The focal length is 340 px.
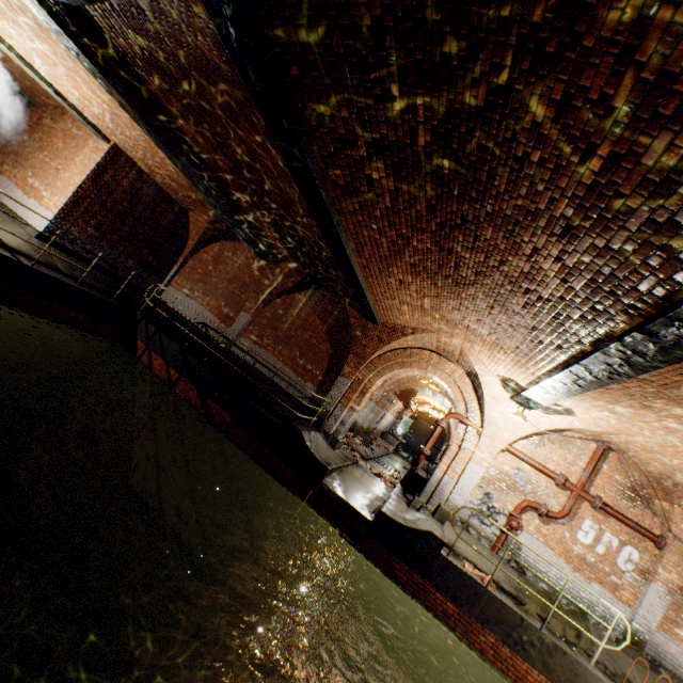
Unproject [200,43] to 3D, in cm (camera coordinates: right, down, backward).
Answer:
(-186, -393, -450)

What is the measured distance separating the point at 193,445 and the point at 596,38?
11653 millimetres

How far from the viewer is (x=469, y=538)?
32.2 ft

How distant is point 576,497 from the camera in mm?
9586

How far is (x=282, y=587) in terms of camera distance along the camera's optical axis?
9.05 m

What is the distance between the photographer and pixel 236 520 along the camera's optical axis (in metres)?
9.63

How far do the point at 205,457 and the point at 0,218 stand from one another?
1011 centimetres

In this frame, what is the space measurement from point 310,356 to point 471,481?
6.79m

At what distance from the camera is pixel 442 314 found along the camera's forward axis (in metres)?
8.28

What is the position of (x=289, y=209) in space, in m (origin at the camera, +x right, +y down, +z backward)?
(-1.23, -3.13, -8.10)

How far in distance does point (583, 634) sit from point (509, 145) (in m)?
10.7

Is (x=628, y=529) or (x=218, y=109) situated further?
(x=628, y=529)

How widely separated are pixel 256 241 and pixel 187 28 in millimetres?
7478

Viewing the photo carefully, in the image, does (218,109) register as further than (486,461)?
No

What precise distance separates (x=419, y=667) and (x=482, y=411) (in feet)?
21.6

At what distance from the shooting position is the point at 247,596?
9.20m

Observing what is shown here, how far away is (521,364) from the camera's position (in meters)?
7.44

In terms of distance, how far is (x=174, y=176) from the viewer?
1191 cm

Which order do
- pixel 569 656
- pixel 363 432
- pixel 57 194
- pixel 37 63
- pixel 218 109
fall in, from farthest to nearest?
pixel 363 432 > pixel 57 194 > pixel 37 63 > pixel 569 656 > pixel 218 109

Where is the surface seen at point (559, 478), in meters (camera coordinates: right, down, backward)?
(6.21, 3.90, -9.71)

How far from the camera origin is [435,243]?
5570mm

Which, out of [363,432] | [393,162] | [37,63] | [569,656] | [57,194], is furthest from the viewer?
[363,432]

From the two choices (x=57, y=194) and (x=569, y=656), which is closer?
(x=569, y=656)
